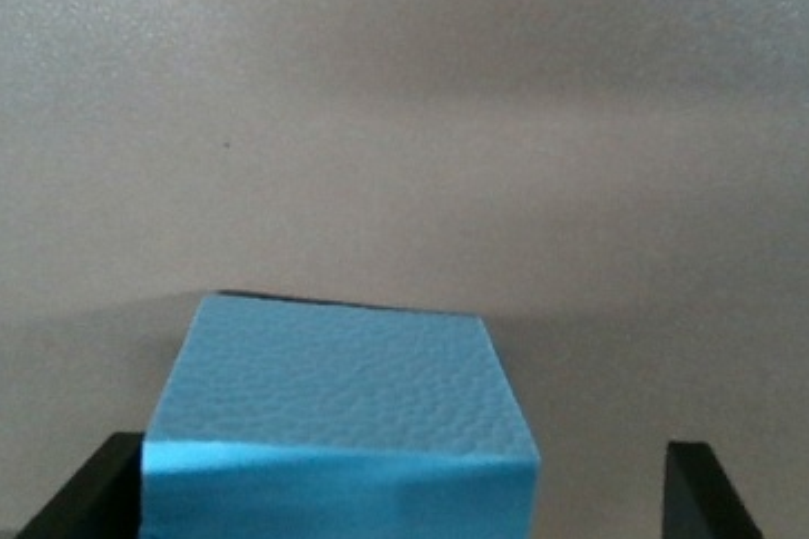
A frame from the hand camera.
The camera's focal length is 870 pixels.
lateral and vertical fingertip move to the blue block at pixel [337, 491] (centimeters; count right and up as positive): -0.9, +1.7
